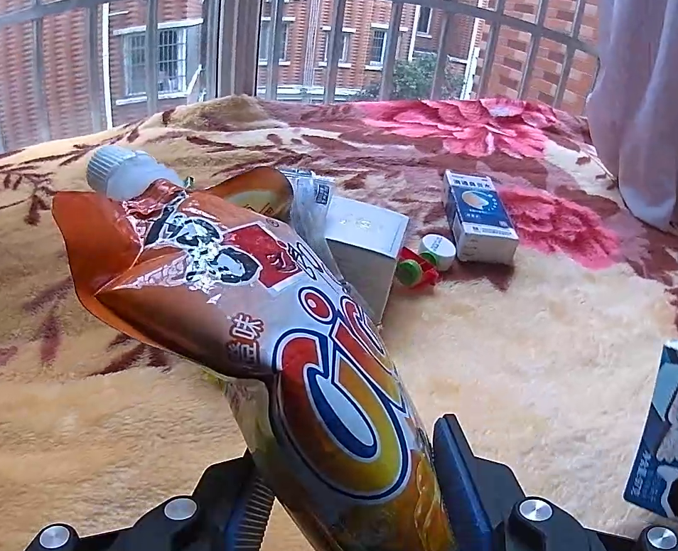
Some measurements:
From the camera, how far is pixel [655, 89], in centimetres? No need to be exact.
about 47 cm
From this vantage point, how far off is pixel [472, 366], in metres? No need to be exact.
about 0.25 m
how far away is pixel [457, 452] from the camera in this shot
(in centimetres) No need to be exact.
about 9 cm
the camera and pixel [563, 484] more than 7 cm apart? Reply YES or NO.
YES
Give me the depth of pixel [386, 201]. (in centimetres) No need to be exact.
about 44 cm
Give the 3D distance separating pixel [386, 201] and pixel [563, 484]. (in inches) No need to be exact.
about 13 in
